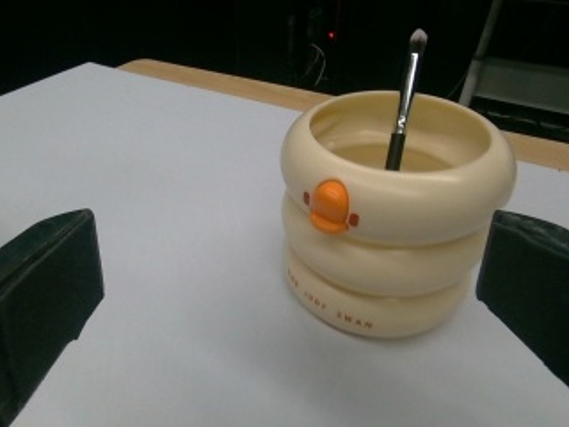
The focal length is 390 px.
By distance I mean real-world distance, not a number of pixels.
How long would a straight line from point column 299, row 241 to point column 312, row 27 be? Approximately 187.5 cm.
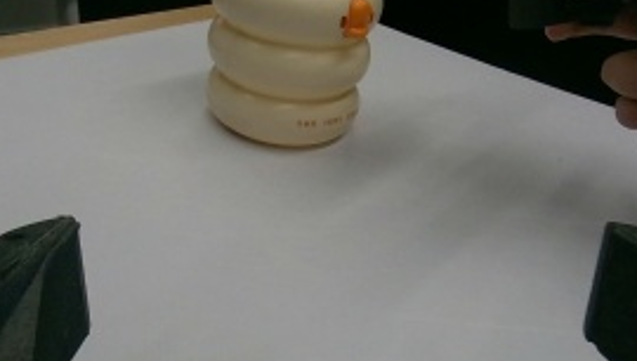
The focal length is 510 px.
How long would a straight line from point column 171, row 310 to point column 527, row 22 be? Approximately 19.1 cm.
